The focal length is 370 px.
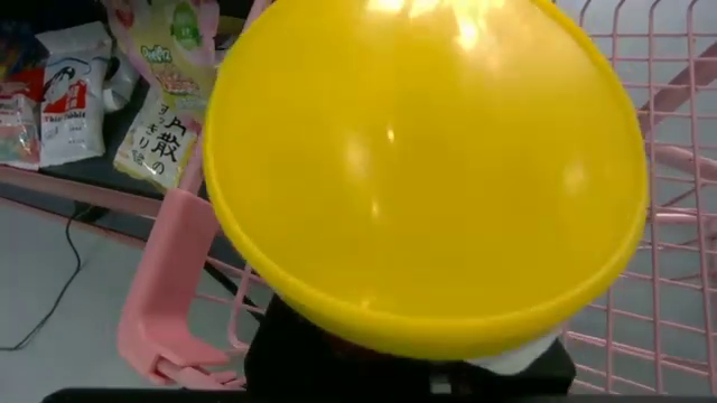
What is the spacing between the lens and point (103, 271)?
1.164m

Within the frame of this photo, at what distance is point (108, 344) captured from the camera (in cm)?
109.0

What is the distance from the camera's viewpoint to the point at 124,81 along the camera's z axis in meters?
0.564

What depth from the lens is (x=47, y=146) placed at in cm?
56.7

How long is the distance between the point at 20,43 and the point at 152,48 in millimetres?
588

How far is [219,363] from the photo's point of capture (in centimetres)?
15.5

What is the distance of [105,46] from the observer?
0.557 metres

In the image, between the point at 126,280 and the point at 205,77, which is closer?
the point at 205,77

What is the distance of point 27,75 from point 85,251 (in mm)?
786

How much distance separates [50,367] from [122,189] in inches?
39.52

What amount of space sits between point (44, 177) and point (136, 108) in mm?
184

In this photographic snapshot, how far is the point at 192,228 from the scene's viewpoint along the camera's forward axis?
178 millimetres

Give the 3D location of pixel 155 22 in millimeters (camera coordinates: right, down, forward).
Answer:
(-166, -153, 308)

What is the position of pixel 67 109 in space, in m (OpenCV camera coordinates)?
(-0.424, -0.144, 0.548)

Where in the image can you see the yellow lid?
[426, 168]

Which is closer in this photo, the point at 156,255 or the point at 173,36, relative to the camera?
the point at 156,255

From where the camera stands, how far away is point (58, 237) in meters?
1.263

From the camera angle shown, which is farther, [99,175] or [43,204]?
[43,204]
